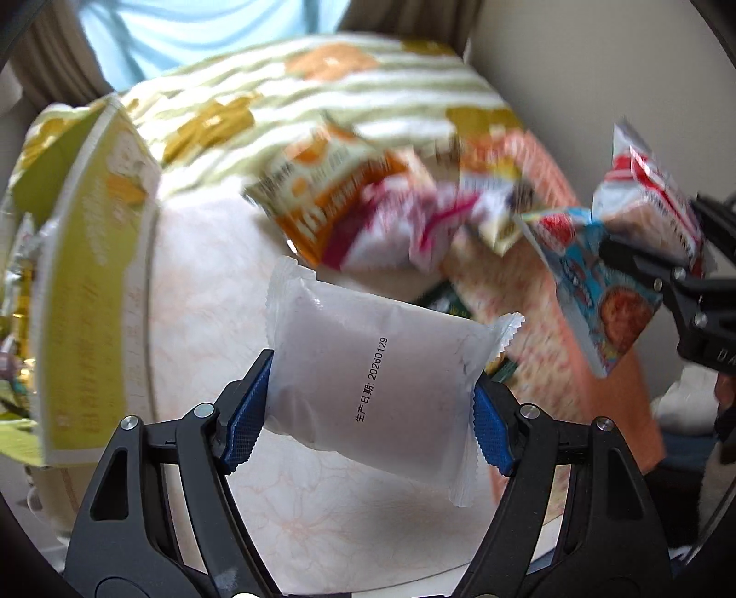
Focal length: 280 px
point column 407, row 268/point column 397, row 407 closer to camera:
point column 397, row 407
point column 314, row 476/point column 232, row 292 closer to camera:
point column 314, row 476
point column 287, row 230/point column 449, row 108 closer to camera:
point column 287, row 230
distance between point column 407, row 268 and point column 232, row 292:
7 inches
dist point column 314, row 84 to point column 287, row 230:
28 inches
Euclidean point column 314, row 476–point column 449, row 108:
33 inches
